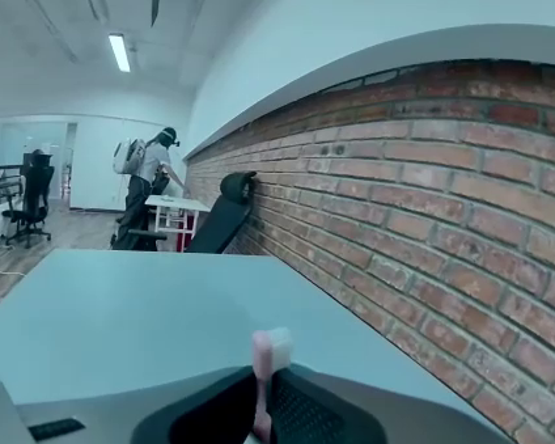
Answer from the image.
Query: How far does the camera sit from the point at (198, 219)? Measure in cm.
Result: 179.2 centimetres, roughly.
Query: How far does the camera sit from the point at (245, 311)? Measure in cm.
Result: 37.6 centimetres, roughly.
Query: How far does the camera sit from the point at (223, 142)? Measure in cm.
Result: 178.5 centimetres, roughly.
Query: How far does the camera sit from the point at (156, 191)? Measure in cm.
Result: 326.6 centimetres, roughly.
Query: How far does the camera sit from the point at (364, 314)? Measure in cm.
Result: 42.5 centimetres, roughly.
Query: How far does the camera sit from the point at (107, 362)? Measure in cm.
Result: 17.0 centimetres, roughly.
